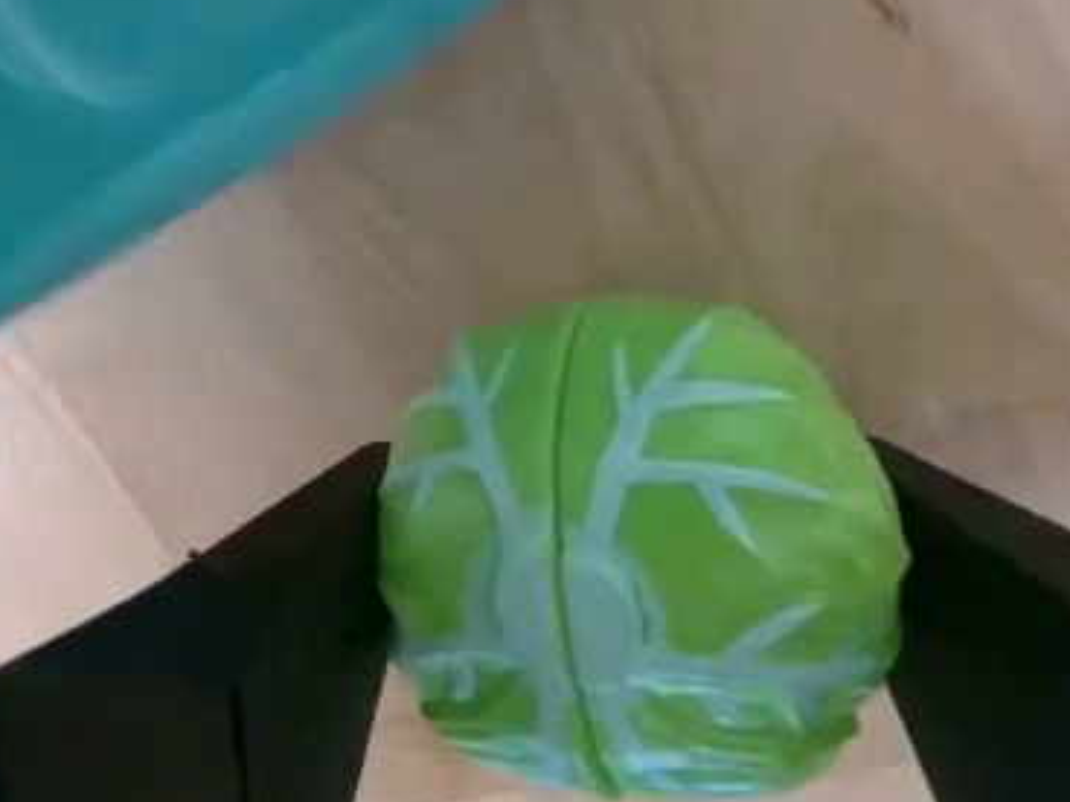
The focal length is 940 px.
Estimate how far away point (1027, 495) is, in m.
0.11
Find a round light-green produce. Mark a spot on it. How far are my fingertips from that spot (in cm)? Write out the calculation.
Where the fingertips would meet: at (620, 479), depth ≈ 10.9 cm
Round light-green produce: at (646, 550), depth ≈ 7.4 cm
Forward = object depth − fingertip depth = 7.4 − 10.9 = -3.5 cm
Right of the fingertips ≈ -0.1 cm
Down from the fingertips ≈ 0.0 cm
Straight-line distance = √(forward² + right² + down²) = √((-3.5)² + (-0.1)² + 0.0²) = 3.5 cm
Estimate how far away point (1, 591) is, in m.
0.15
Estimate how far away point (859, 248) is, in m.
0.10
